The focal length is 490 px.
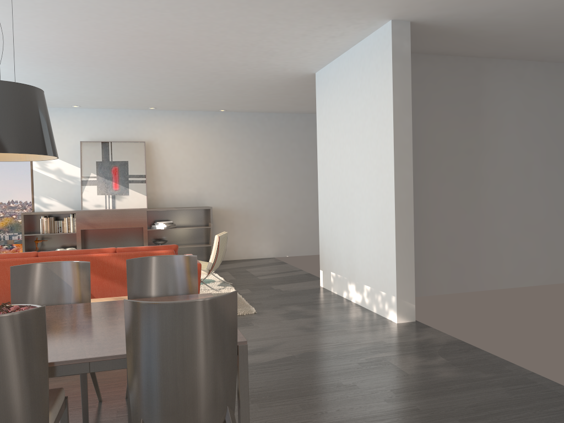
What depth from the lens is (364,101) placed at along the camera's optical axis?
18.6ft

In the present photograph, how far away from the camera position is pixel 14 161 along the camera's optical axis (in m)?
2.75

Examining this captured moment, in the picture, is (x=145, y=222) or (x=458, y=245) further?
(x=145, y=222)

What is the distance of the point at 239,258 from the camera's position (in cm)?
1046

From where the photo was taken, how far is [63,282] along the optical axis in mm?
3259

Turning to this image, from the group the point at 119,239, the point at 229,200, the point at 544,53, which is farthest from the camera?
the point at 229,200

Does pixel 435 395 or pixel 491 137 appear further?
pixel 491 137

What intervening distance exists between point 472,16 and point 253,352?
13.0 feet

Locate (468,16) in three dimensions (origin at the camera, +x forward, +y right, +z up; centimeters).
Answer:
(499, 191, 195)

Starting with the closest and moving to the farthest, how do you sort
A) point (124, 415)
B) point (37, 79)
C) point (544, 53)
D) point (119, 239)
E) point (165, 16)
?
point (124, 415), point (165, 16), point (544, 53), point (37, 79), point (119, 239)

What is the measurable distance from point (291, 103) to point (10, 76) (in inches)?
190

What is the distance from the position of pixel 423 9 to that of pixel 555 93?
3.33 meters

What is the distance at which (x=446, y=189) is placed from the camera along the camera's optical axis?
645 cm

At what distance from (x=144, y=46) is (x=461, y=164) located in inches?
169

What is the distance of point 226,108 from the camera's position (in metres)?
9.88

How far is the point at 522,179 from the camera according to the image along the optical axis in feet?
22.3

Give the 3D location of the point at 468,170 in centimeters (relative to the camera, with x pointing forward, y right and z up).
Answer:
(654, 250, 49)

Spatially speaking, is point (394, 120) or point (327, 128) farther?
point (327, 128)

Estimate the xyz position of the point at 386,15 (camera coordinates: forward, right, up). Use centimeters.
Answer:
(490, 105, 192)

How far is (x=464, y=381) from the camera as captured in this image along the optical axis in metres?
3.51

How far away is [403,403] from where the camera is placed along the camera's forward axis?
3.17 metres

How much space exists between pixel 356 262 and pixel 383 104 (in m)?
1.96

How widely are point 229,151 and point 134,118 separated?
2029 millimetres
